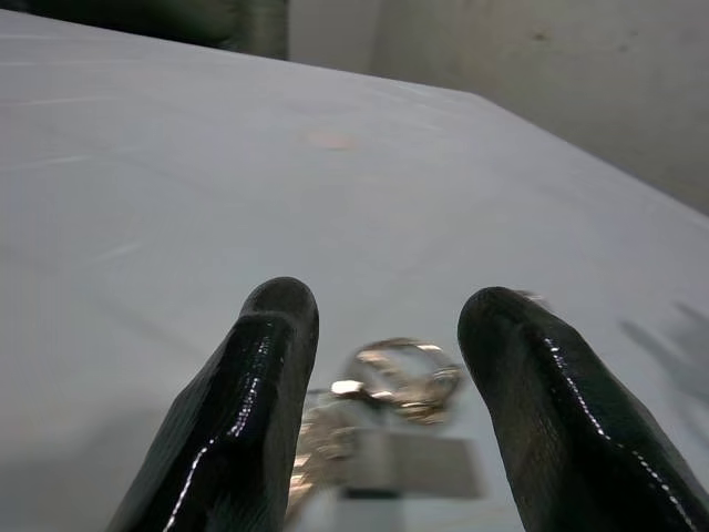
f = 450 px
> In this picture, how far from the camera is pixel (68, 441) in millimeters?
128 mm.
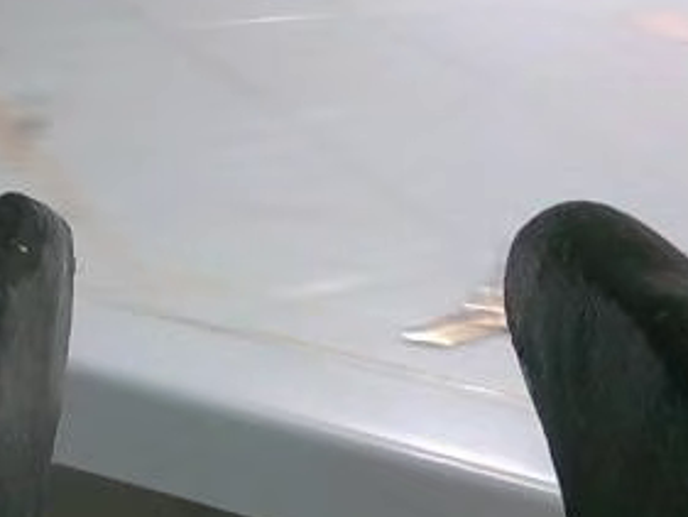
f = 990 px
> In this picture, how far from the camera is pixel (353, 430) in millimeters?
257 mm.
